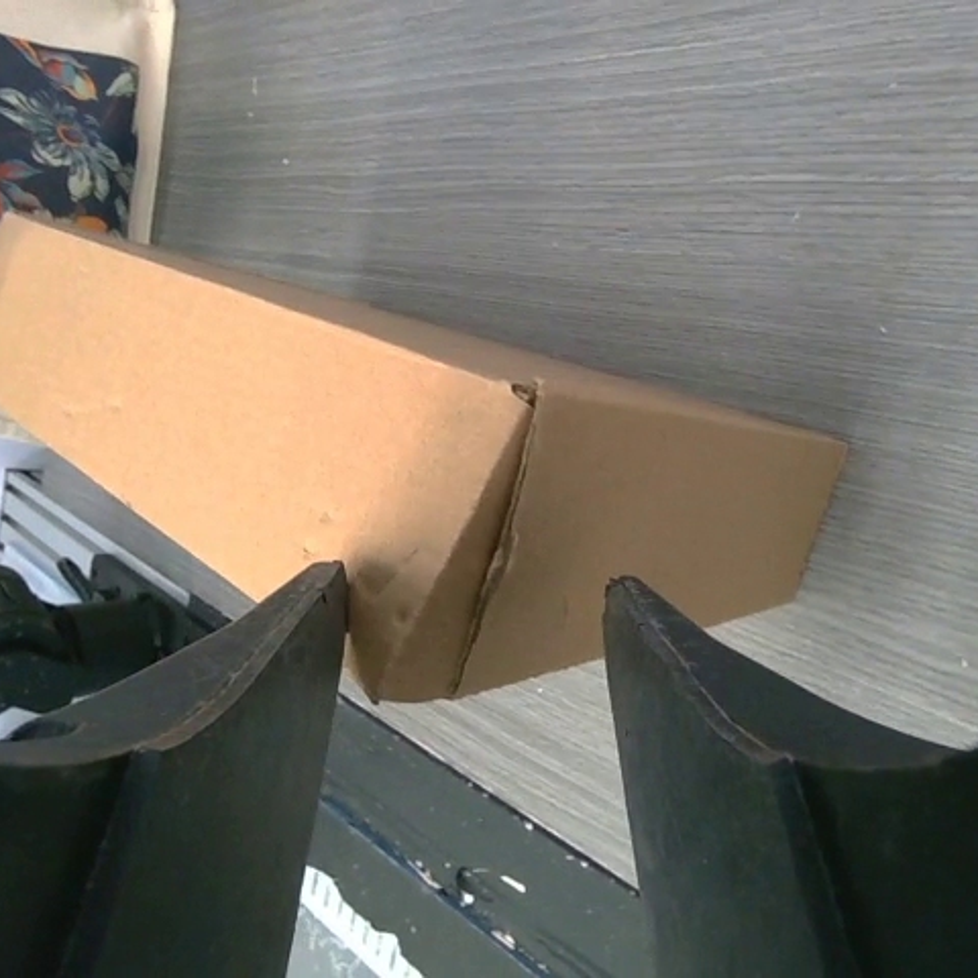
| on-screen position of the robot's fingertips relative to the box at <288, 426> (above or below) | below |
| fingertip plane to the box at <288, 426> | 0.033 m |
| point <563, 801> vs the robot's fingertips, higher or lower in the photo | lower |
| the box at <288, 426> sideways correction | 0.039 m to the left |
